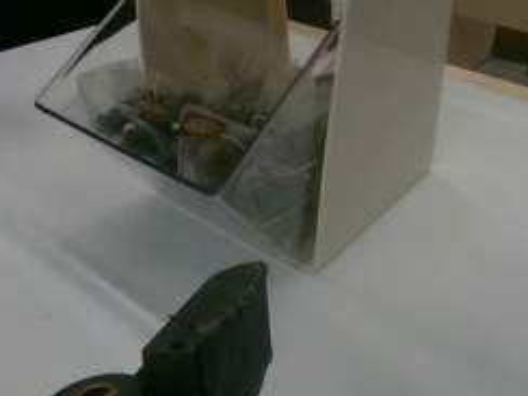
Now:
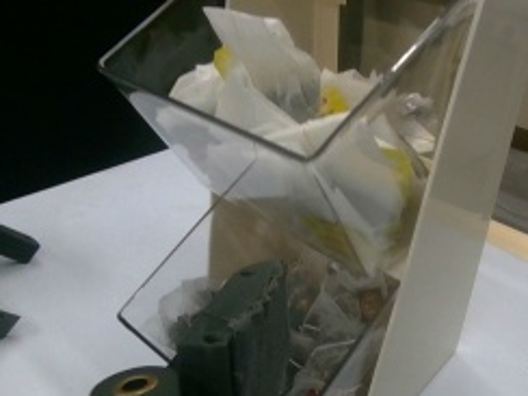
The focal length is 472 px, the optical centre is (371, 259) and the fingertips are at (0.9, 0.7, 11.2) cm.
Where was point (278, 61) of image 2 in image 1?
out of view
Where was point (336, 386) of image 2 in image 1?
[278, 159]
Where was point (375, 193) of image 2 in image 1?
out of view
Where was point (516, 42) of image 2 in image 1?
out of view
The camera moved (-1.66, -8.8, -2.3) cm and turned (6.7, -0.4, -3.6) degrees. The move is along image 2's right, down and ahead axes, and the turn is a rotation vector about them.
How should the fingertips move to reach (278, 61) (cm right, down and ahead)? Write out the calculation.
In image 1: out of view, so can't triangulate
Depth by eye ~ 18.1 cm
Right of the camera = (x - centre x) * depth / focal length = (278 - 371) * 18.1 / 472 = -3.6 cm
Down from the camera = (y - centre y) * depth / focal length = (61 - 259) * 18.1 / 472 = -7.6 cm
Offset = (right, down, depth) - fingertips = (-3.6, -7.6, 18.1) - (0.9, 0.7, 11.2) = (-4.5, -8.3, 6.9) cm
Between the fingers? no
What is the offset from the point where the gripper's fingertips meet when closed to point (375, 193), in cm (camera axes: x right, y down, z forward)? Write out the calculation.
In image 1: out of view, so can't triangulate
Depth by eye ~ 18.9 cm
Right of the camera = (x - centre x) * depth / focal length = (375 - 371) * 18.9 / 472 = 0.2 cm
Down from the camera = (y - centre y) * depth / focal length = (193 - 259) * 18.9 / 472 = -2.6 cm
Offset = (right, down, depth) - fingertips = (0.2, -2.6, 18.9) - (0.9, 0.7, 11.2) = (-0.7, -3.3, 7.7) cm
Between the fingers? no
